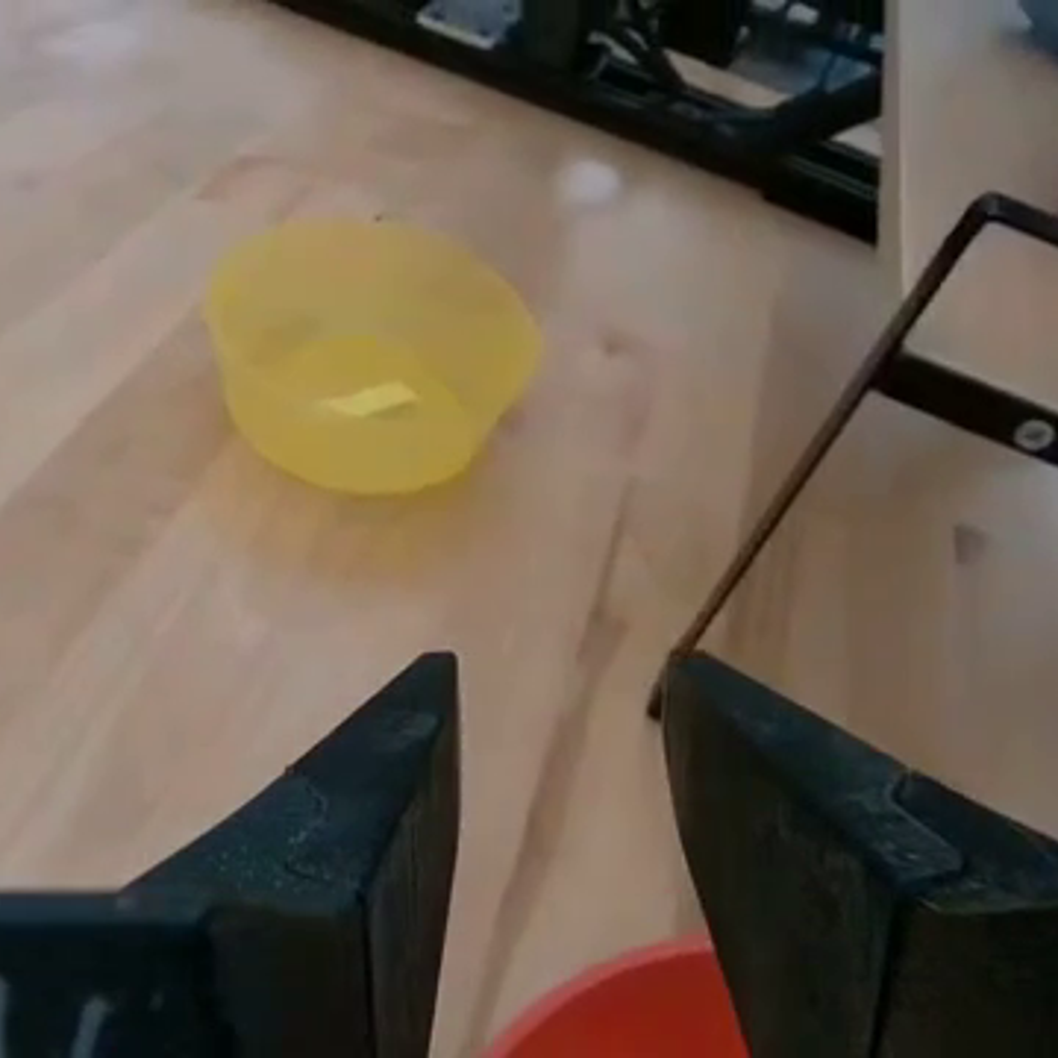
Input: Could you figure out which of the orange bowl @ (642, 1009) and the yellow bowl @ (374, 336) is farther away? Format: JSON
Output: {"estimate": "yellow bowl"}
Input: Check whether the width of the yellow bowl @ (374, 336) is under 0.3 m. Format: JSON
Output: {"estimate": true}
